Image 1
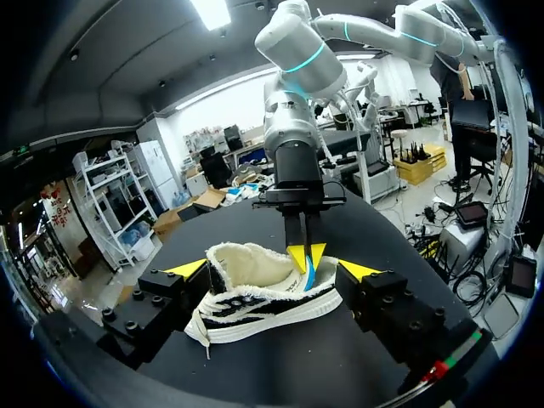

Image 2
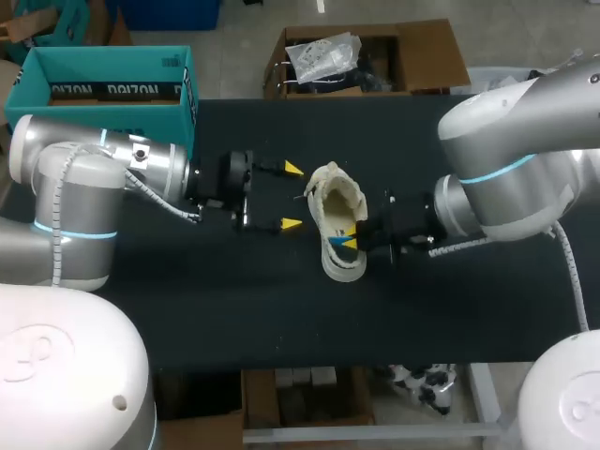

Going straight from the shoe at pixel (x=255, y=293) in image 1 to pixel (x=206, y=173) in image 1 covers 3.60 meters.
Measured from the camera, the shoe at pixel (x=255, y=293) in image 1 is 0.16 meters away.
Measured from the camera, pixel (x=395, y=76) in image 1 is 3.62 meters away.
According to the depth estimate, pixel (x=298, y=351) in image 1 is 0.16 meters from the camera.
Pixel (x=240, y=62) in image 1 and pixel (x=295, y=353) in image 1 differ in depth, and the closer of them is pixel (x=295, y=353) in image 1.
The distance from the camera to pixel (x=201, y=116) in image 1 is 4.18 meters.
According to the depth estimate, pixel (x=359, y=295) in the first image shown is 0.07 meters from the camera.
